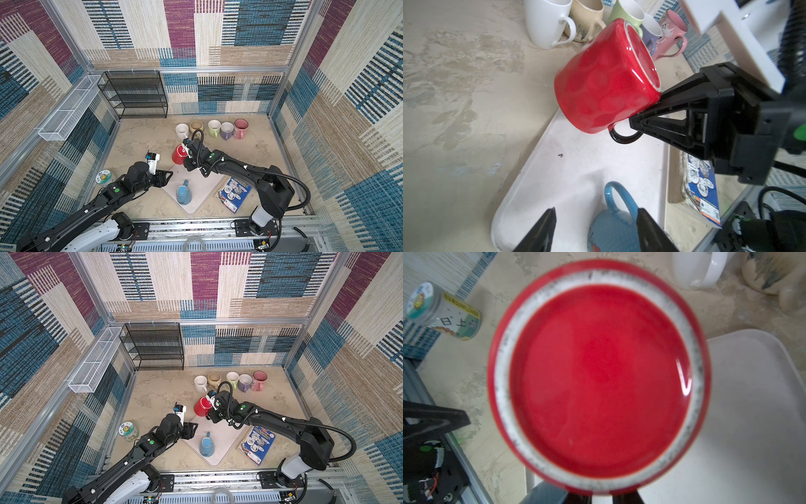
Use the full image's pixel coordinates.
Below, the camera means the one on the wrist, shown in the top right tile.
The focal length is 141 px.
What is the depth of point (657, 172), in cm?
31.6
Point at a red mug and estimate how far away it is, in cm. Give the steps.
Position in the image: (606, 80)
Edge pixels: (585, 46), (627, 117)
Size in pixels = √((627 − 585)² + (117 − 46)²) = 82 px
Physical size ≈ 7.5 cm
Distance = focal length × physical size / size in pixels = 141 × 7.5 / 82 = 12.9 cm
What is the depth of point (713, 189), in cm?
33.8
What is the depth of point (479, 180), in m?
0.188
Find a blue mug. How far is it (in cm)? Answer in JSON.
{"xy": [612, 229], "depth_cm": 18.2}
